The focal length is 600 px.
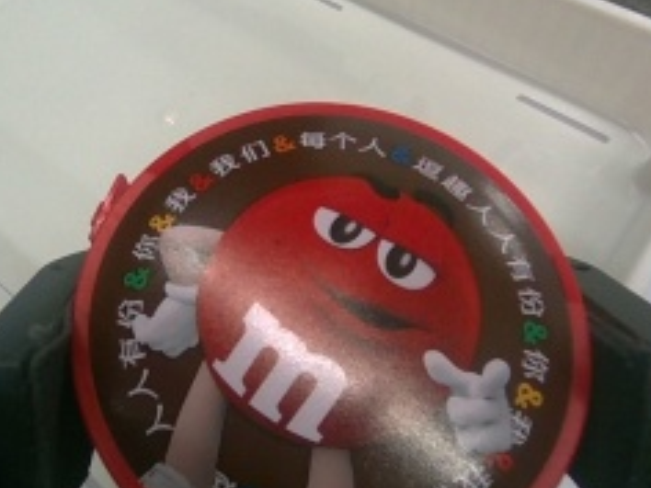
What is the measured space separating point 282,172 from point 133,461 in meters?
0.043

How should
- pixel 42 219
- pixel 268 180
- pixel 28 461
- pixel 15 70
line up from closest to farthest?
pixel 28 461, pixel 268 180, pixel 42 219, pixel 15 70

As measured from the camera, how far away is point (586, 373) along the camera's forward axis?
7.9cm

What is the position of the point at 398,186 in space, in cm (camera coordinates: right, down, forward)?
(1.0, -0.8, 8.7)

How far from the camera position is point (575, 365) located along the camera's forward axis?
0.079 m

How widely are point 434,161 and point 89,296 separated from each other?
2.04 inches

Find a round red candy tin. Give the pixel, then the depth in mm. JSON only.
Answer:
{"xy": [326, 348], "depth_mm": 77}

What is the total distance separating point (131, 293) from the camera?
7.7 centimetres

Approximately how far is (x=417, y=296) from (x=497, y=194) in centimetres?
1.9

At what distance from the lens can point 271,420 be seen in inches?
2.87

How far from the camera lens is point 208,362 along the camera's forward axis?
7.5 cm

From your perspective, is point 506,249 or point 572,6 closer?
point 506,249

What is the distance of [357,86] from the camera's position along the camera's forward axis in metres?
0.233

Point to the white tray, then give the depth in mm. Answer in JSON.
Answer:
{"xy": [92, 75], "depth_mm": 232}

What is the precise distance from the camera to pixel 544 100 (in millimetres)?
230

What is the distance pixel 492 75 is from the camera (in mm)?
236

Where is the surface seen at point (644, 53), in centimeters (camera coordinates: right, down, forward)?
(10.1, -6.0, 20.2)

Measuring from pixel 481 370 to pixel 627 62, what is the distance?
0.169m

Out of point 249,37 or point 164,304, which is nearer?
point 164,304
